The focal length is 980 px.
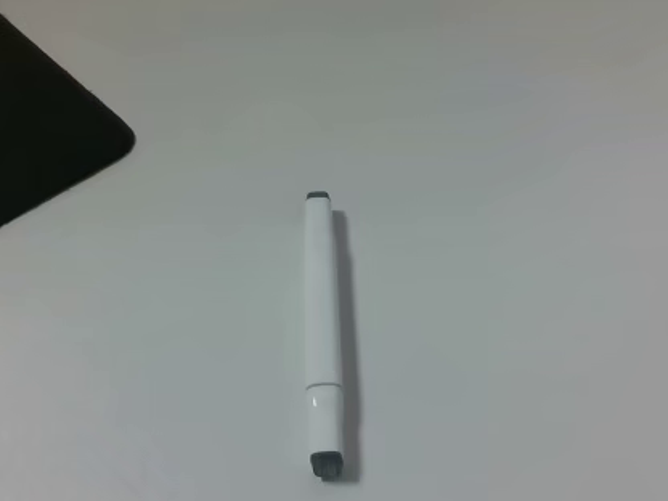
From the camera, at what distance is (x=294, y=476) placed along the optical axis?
1.324 ft

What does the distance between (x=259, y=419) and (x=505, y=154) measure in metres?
0.208

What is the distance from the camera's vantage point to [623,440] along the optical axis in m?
0.416

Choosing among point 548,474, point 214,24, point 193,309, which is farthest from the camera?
point 214,24

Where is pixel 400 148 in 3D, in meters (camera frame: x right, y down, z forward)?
(0.036, -0.055, 0.538)

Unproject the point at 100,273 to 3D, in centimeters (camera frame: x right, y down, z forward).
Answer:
(-11.6, 1.1, 48.1)

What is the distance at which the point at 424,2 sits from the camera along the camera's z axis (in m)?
0.629

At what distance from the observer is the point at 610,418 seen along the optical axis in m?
0.423

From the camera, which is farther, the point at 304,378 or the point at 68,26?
the point at 68,26

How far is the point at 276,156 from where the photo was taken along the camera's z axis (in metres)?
0.536

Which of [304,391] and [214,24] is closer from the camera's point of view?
[304,391]

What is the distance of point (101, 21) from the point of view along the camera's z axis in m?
0.620

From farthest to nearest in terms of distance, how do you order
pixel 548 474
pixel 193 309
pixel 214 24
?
pixel 214 24
pixel 193 309
pixel 548 474

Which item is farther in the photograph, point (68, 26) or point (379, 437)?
point (68, 26)

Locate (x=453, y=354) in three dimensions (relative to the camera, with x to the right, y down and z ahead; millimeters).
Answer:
(54, 47, 445)

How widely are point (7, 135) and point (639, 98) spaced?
0.352 meters

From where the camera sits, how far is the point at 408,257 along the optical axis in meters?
0.485

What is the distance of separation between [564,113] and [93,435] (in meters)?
0.312

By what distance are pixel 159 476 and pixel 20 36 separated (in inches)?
12.68

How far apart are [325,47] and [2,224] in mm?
222

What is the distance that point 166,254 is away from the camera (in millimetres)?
489

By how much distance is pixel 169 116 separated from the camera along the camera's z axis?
55.8cm

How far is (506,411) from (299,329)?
101 mm
